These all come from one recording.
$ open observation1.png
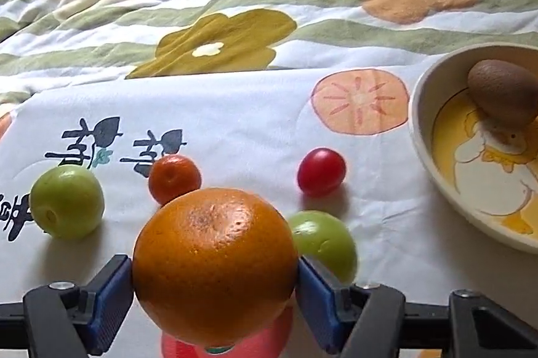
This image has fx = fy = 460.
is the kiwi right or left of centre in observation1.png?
right
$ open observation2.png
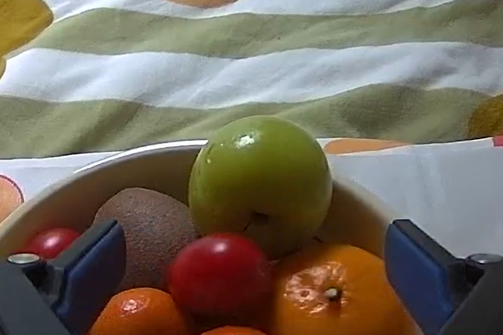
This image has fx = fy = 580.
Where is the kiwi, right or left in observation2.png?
left
